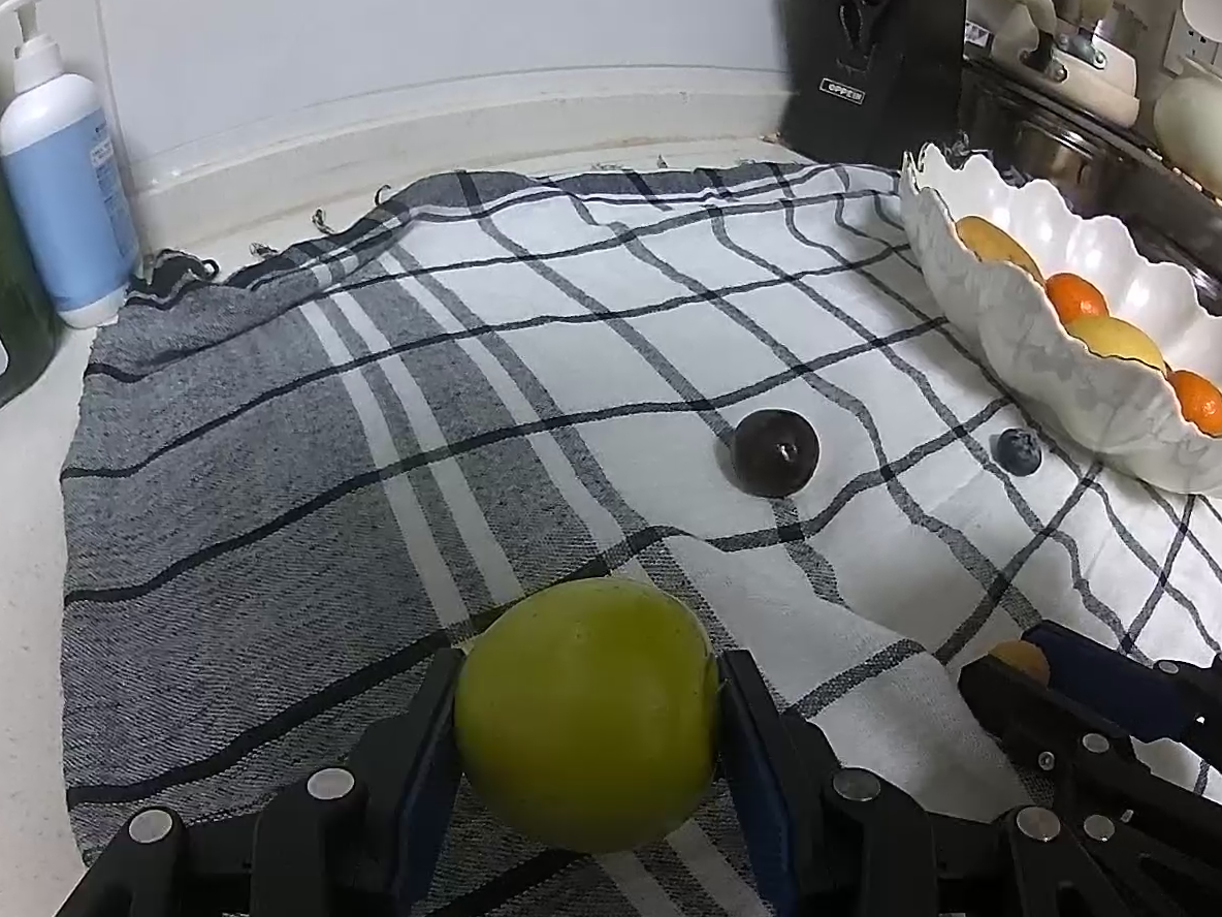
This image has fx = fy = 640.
Question: Going by the photo, to move the blue-white bottle to where the black knife block located at (860, 106) is, would you go right or left?
Answer: Right

Question: Taking the blue-white bottle as the reference point, is the white scalloped bowl located at (1118, 410) to the right or to the left in the picture?
Answer: Right

Question: To put the green apple where the black knife block located at (860, 106) is, should it go right or left in the photo?
Answer: Right

Question: On screen, must the blue-white bottle move down or up to reach the black knife block located at (860, 106)?
Answer: Up

Question: Quick check: is the green apple too wide for fingers that open to 10 centimeters? True or false?
Answer: False

Question: quick depth q: does the blue-white bottle need to go farther from the cam or closer to the cam to get to the green apple?
Answer: Closer

Question: Which way does the black knife block located at (860, 106) have to go in the picture to reach the white scalloped bowl located at (1118, 410)? Up or down?
Answer: Down

Question: In the wrist camera image, which vertical direction is the green apple from the blue-white bottle? Reply with down or up.
Answer: Down

